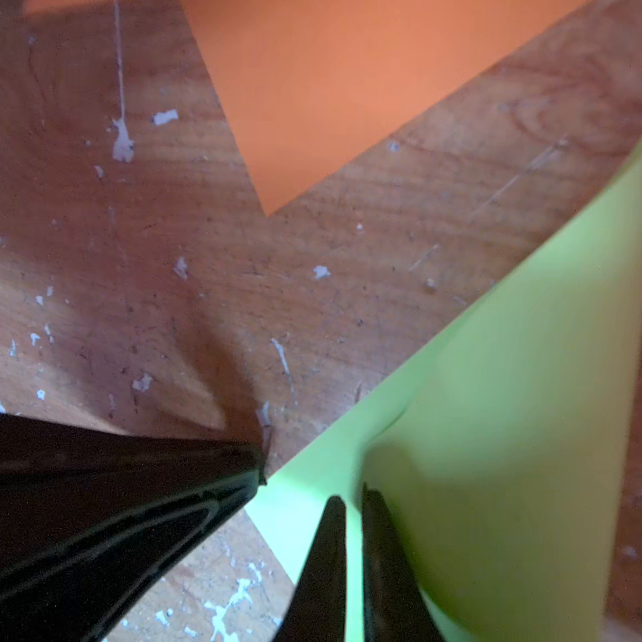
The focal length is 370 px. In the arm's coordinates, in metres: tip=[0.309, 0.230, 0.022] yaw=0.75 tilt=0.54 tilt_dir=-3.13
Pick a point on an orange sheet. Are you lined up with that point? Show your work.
Orange sheet: pixel (329, 58)
Going straight down, the gripper lands at: (364, 503)
Offset right in the picture ~ -0.012 m
Offset up in the picture ~ 0.108 m
Picture right, in the arm's axes = (cos(yaw), sin(yaw)) = (cos(0.75), sin(0.75)) = (0.732, 0.682)
Picture up, in the arm's axes = (-sin(yaw), cos(yaw)) = (-0.682, 0.732)
Move = offset right * picture right + offset up * picture up = -0.012 * (0.732, 0.682) + 0.108 * (-0.682, 0.732) = (-0.082, 0.071) m
New position = tip + move = (0.309, 0.230) + (-0.082, 0.071) = (0.227, 0.301) m
Distance to move = sqrt((-0.082)**2 + 0.071**2) = 0.108 m
Lined up (within 0.02 m)? 0.108 >= 0.02, so no
